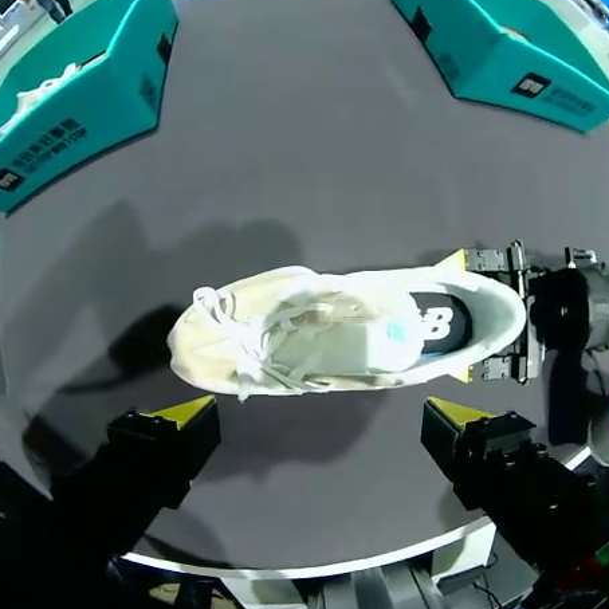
Which one is less deep in the scene, the shoe near (285, 331) or the insole near (446, 318)? Answer: the shoe
What's the minimum gripper opening that fits around the shoe near (285, 331)? Answer in inches. Answer: 3.0 in
Distance between the shoe near (285, 331) and the insole near (446, 318) please
Answer in inches. Answer: 5.6 in
